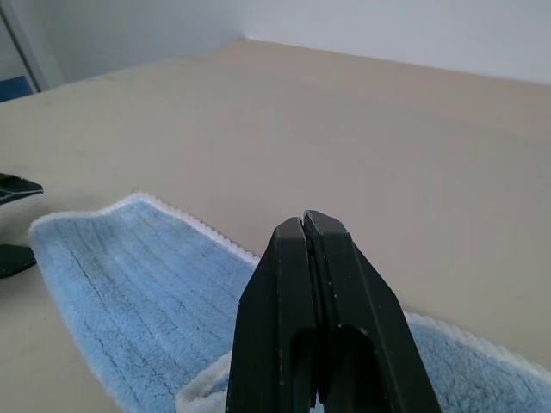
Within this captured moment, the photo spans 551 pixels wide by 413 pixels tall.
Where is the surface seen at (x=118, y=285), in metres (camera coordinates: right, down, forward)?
(-0.102, 0.053, 0.225)

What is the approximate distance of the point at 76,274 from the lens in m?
0.232

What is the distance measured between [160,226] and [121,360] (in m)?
0.118

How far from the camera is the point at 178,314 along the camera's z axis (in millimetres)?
205

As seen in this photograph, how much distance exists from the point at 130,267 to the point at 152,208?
0.247ft

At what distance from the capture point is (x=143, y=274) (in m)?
0.234

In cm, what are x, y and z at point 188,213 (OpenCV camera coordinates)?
(-7.1, 0.7, 29.3)

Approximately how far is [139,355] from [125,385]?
1.7 cm

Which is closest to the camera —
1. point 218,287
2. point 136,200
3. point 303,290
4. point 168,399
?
point 303,290

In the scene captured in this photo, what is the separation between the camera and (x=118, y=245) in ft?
0.846

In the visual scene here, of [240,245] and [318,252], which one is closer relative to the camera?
[318,252]

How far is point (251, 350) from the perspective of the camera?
0.057 meters

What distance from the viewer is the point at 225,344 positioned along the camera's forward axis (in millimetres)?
185

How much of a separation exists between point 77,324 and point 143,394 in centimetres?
7.2

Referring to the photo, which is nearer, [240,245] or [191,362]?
[191,362]

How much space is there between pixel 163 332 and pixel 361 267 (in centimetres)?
16.2

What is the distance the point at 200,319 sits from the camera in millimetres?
201

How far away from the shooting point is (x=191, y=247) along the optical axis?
0.255m

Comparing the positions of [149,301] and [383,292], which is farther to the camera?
[149,301]

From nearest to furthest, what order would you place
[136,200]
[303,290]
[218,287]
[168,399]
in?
[303,290]
[168,399]
[218,287]
[136,200]

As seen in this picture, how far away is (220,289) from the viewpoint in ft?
0.718

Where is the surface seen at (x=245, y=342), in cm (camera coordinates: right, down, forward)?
(-0.4, 2.3, 5.8)
